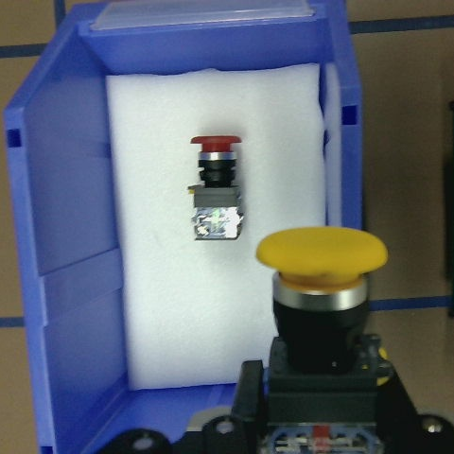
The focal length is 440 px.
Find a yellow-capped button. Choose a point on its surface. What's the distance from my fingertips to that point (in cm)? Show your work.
Where the fingertips would meet: at (323, 386), depth ~ 16.0 cm
Yellow-capped button: at (317, 257), depth ~ 12.9 cm
Forward = object depth - fingertip depth = 12.9 - 16.0 = -3.1 cm
Right of the fingertips ~ -0.4 cm
Down from the fingertips ~ -4.9 cm
Straight-line distance = sqrt(forward**2 + right**2 + down**2) = sqrt((-3.1)**2 + (-0.4)**2 + (-4.9)**2) = 5.8 cm
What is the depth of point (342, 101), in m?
0.24
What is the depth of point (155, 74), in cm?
35.1
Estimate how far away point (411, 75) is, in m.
0.37
